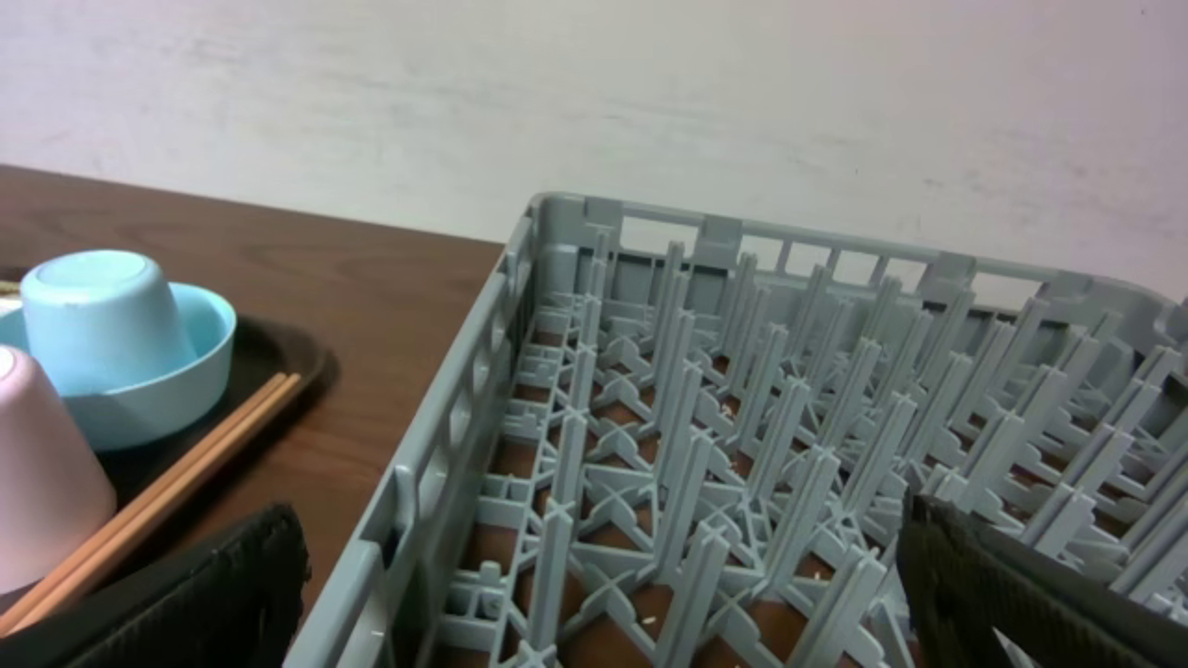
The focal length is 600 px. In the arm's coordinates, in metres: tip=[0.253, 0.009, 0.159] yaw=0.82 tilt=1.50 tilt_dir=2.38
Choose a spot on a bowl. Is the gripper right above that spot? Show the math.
Bowl: at (153, 412)
Going straight down, the gripper lands: below the picture
Offset right in the picture ≈ -0.211 m
Offset up in the picture ≈ 0.181 m
Picture right, in the arm's axes = (cos(yaw), sin(yaw)) = (cos(0.82), sin(0.82)) = (0.682, 0.731)
Picture up, in the arm's axes = (-sin(yaw), cos(yaw)) = (-0.731, 0.682)
Move = offset right × picture right + offset up × picture up = -0.211 × (0.682, 0.731) + 0.181 × (-0.731, 0.682) = (-0.276, -0.031) m
Target = tip + move = (0.253, 0.009) + (-0.276, -0.031) = (-0.023, -0.022) m
Distance to move = √((-0.276)² + (-0.031)²) = 0.278 m
Lined up (within 0.02 m)? 0.278 ≥ 0.02, so no
